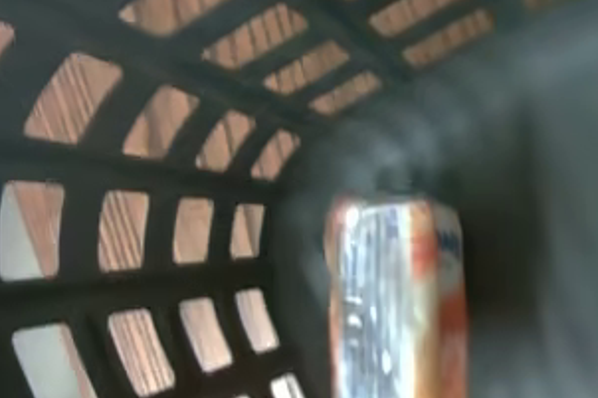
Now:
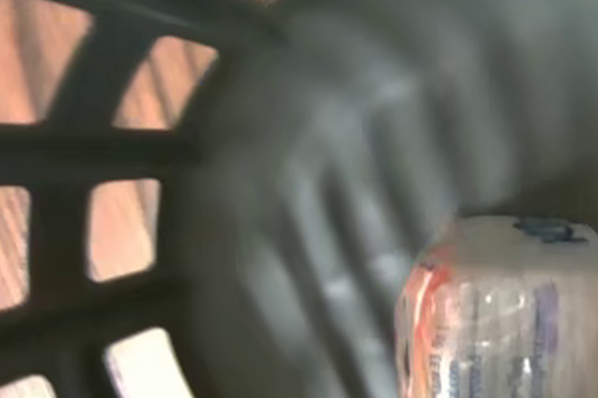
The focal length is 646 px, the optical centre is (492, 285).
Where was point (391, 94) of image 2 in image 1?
[389, 160]
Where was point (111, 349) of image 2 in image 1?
[236, 295]
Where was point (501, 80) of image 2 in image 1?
[449, 153]
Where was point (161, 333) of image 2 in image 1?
[259, 291]
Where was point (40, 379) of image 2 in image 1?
[209, 298]
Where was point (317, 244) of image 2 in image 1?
hidden
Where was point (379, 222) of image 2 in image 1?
hidden
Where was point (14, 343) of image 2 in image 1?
[201, 276]
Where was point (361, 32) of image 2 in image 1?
[373, 129]
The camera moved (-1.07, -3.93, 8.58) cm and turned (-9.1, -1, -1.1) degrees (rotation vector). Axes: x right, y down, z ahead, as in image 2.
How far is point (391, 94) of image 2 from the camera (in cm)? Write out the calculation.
In image 1: (389, 160)
Lens distortion: small
Corrected for the turn = (389, 160) rotated by (9.1, 1, 1.1) degrees = (400, 48)
Disparity in y = 48 - 94 = -46 px
Pixels from centre = 48 - 285 = -237 px
Depth = (focal length * move down - pixels from centre * move ahead) / disparity = (646 * (-3.93) - (-237) * 8.58) / (-46) = (-2538.78 - (-2033.46)) / (-46) = -505.32 / (-46) = 11.0 cm
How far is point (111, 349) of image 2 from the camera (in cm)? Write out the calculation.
In image 1: (236, 295)
Lens distortion: small
Corrected for the turn = (236, 295) rotated by (9.1, 1, 1.1) degrees = (247, 187)
Disparity in y = 187 - 349 = -162 px
Pixels from centre = 187 - 285 = -98 px
Depth = (focal length * move down - pixels from centre * move ahead) / disparity = (646 * (-3.93) - (-98) * 8.58) / (-162) = (-2538.78 - (-840.84)) / (-162) = -1697.94 / (-162) = 10.5 cm
